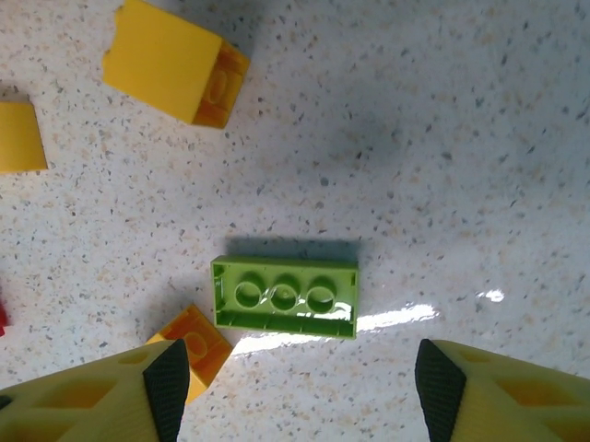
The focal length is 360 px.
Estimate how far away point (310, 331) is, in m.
0.156
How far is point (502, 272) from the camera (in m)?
0.149
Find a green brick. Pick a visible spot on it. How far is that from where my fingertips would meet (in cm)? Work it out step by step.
Where the fingertips would meet: pixel (301, 358), depth ≈ 9.3 cm
Green brick: pixel (263, 294), depth ≈ 15.9 cm
Forward = object depth − fingertip depth = 15.9 − 9.3 = 6.6 cm
Right of the fingertips ≈ -1.6 cm
Down from the fingertips ≈ -0.4 cm
Total distance = √(forward² + right² + down²) = √(6.6² + (-1.6)² + (-0.4)²) = 6.8 cm
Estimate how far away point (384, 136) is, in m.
0.147
